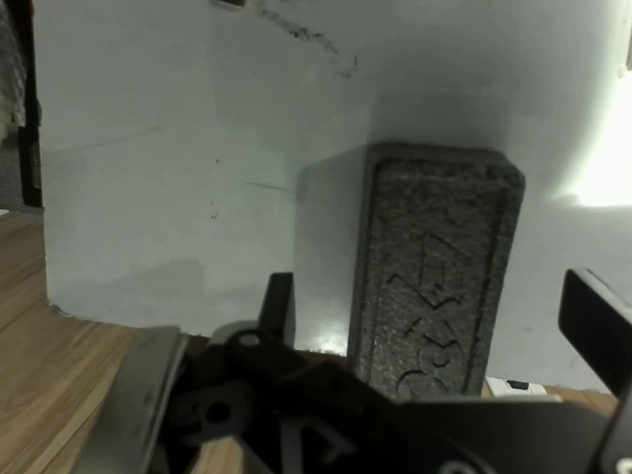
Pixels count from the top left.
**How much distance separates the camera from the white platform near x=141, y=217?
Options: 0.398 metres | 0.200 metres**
0.200 metres

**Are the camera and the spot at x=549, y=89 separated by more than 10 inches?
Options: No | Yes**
No

